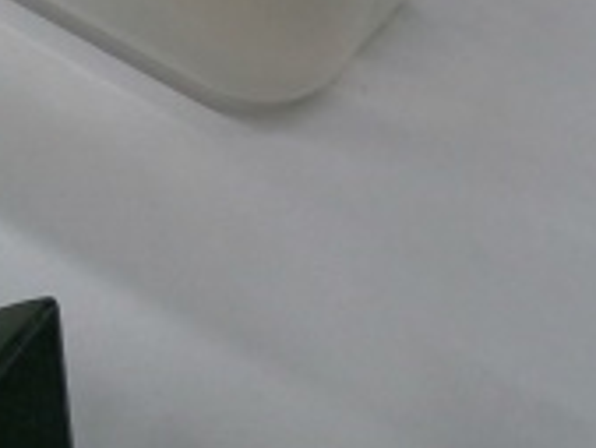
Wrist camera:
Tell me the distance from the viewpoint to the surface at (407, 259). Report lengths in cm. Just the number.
16.8
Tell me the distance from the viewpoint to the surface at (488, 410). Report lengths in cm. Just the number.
14.8
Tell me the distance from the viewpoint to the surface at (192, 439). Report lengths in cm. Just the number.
13.0
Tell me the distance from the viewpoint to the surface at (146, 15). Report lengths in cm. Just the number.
16.7
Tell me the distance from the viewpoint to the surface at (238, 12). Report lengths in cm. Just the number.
15.6
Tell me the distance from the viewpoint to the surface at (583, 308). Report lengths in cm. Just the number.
17.1
